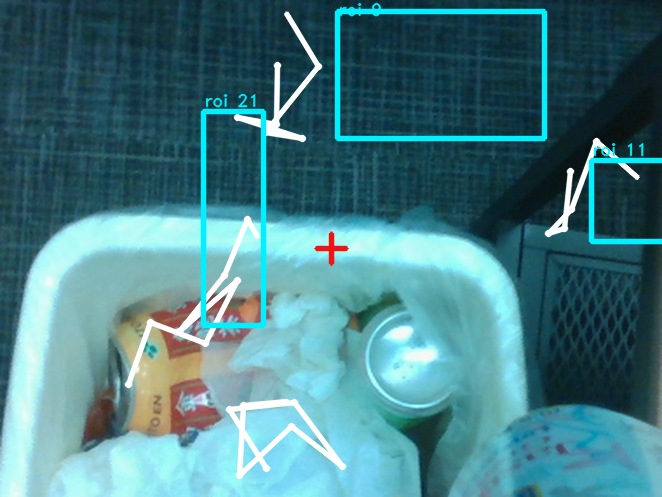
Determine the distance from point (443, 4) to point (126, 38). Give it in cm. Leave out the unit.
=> 15.2
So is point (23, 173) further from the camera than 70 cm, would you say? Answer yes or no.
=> no
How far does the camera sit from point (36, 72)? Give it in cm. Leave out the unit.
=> 50.0
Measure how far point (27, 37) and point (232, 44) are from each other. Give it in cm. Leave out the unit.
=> 9.3
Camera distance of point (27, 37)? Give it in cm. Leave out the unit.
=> 50.1
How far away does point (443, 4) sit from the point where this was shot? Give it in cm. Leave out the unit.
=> 51.7
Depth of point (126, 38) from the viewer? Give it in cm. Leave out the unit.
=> 50.4
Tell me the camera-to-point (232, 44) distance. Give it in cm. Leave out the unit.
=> 50.8
